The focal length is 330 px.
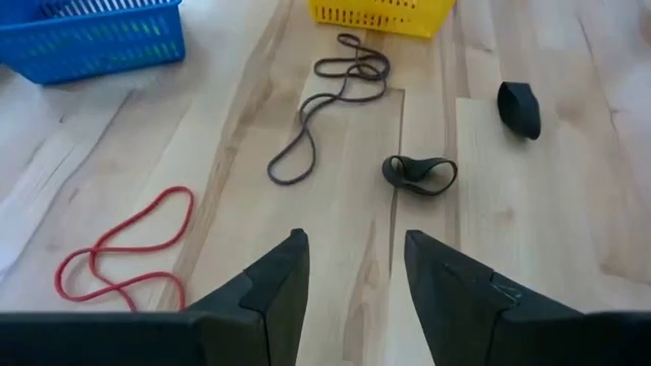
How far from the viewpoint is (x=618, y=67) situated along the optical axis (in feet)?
1.023

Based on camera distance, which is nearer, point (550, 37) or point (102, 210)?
point (102, 210)

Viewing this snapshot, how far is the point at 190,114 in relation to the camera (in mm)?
265

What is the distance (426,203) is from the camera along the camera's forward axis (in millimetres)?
227

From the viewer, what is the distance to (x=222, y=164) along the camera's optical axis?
0.240m

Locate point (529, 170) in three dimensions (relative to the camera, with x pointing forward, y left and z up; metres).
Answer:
(0.245, -0.150, 0.012)

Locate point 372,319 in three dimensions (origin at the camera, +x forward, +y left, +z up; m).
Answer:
(0.186, -0.025, -0.076)

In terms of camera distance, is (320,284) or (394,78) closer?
(320,284)

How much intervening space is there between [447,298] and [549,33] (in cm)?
38.0

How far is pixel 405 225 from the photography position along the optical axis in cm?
21.8

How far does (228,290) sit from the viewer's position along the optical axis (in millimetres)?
66

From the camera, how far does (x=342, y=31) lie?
0.329m

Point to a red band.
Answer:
(123, 249)

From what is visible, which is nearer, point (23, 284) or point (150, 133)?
point (23, 284)

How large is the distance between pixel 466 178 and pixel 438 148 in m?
0.031

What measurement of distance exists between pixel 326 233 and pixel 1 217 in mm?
212

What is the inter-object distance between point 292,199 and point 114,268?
0.116 m

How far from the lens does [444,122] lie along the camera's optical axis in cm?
26.8

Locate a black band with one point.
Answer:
(419,173)
